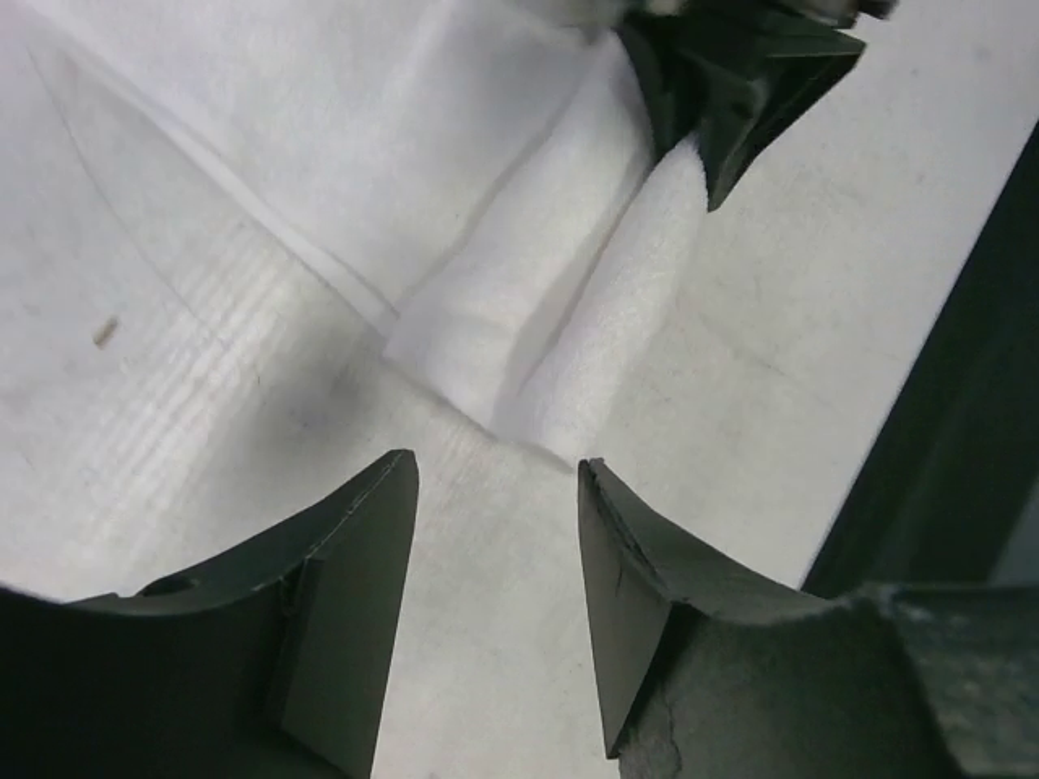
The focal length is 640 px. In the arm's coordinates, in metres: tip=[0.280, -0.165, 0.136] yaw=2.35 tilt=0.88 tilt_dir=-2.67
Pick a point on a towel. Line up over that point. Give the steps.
Towel: pixel (445, 153)
Spot straight below the gripper: (406, 420)
Error right in the picture ≈ 0.017 m
Error up in the picture ≈ 0.111 m
Picture right, in the arm's axes = (cos(yaw), sin(yaw)) = (cos(2.35), sin(2.35)) = (-0.703, 0.711)
Picture up, in the arm's axes = (-sin(yaw), cos(yaw)) = (-0.711, -0.703)
Move = error right · picture right + error up · picture up = 0.017 · (-0.703, 0.711) + 0.111 · (-0.711, -0.703) = (-0.091, -0.066) m
Target = tip + move = (0.280, -0.165) + (-0.091, -0.066) = (0.189, -0.231) m
Distance to move = √((-0.091)² + (-0.066)²) = 0.112 m
Already lined up (within 0.02 m)? 0.112 ≥ 0.02, so no
